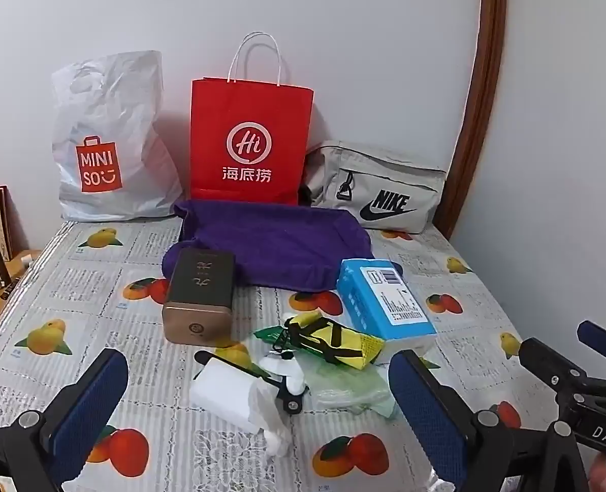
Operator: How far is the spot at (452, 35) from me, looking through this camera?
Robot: approx. 63cm
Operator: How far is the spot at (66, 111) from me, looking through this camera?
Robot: approx. 38cm
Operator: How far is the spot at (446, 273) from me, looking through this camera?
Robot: approx. 62cm
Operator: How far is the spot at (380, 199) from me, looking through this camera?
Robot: approx. 66cm
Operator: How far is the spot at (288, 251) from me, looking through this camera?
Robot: approx. 55cm
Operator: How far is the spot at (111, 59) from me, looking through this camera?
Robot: approx. 35cm
